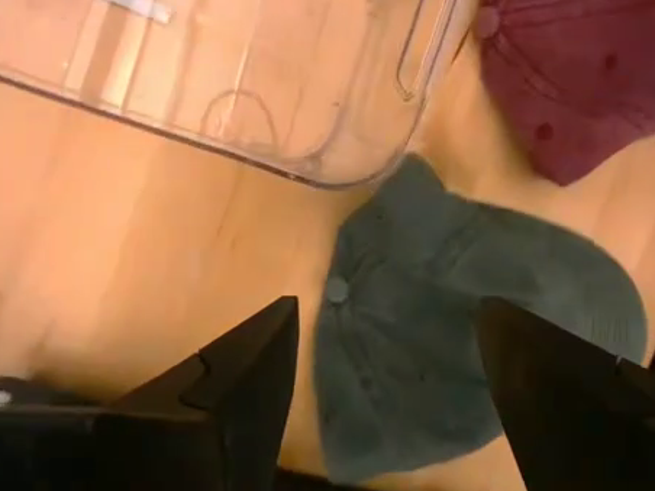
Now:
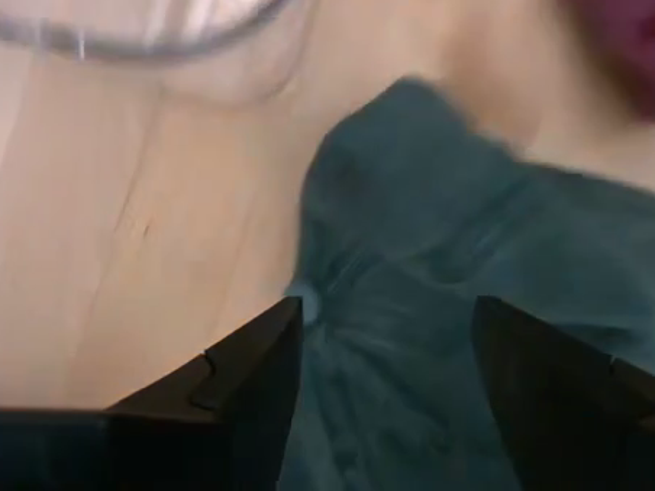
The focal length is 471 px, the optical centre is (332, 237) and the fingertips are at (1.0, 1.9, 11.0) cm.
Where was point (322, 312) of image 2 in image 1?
[349, 294]
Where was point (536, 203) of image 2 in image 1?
[481, 230]
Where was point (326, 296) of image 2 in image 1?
[351, 284]
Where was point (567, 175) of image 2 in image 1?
[495, 210]
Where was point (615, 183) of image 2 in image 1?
[520, 213]
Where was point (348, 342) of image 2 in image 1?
[362, 313]
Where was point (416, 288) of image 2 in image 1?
[407, 280]
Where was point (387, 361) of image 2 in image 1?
[387, 329]
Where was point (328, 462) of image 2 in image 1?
[357, 384]
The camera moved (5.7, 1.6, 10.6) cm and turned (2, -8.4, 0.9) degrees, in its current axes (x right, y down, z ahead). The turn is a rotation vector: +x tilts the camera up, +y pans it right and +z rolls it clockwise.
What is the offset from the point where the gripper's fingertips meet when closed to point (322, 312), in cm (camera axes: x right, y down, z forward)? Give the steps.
Match in image 1: (349, 294)
Lens distortion: small
With the camera's turn undone = (349, 294) rotated by (-2, 8.4, -0.9) degrees = (420, 311)
Disparity in x = 420 - 322 = 98 px
Pixels from centre = 420 - 332 = 88 px
Depth = (focal length * move right - pixels from centre * move ahead) / disparity = (471 * 5.7 - 88 * 10.6) / 98 = (2684.7 - 932.8) / 98 = 1751.9 / 98 = 17.9 cm
Right of the camera = (x - centre x) * depth / focal length = (322 - 332) * 17.9 / 471 = -0.4 cm
Down from the camera = (y - centre y) * depth / focal length = (312 - 237) * 17.9 / 471 = 2.9 cm
From the fingertips = (right, down, depth) - fingertips = (-0.4, 2.9, 17.9) - (1.0, 1.9, 11.0) = (-1.4, 1.0, 6.9) cm
Would the fingertips close on that exact spot? no
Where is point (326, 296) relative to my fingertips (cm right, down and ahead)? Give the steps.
Match in image 1: (351, 284)
Lens distortion: small
With the camera's turn undone = (351, 284) rotated by (-2, 8.4, -0.9) degrees = (422, 301)
Disparity in x = 422 - 326 = 96 px
Pixels from centre = 422 - 332 = 90 px
Depth = (focal length * move right - pixels from centre * move ahead) / disparity = (471 * 5.7 - 90 * 10.6) / 96 = (2684.7 - 954) / 96 = 1730.7 / 96 = 18.0 cm
Right of the camera = (x - centre x) * depth / focal length = (326 - 332) * 18.0 / 471 = -0.2 cm
Down from the camera = (y - centre y) * depth / focal length = (296 - 237) * 18.0 / 471 = 2.3 cm
From the fingertips = (right, down, depth) - fingertips = (-0.2, 2.3, 18.0) - (1.0, 1.9, 11.0) = (-1.2, 0.4, 7.0) cm
Would the fingertips close on that exact spot? no
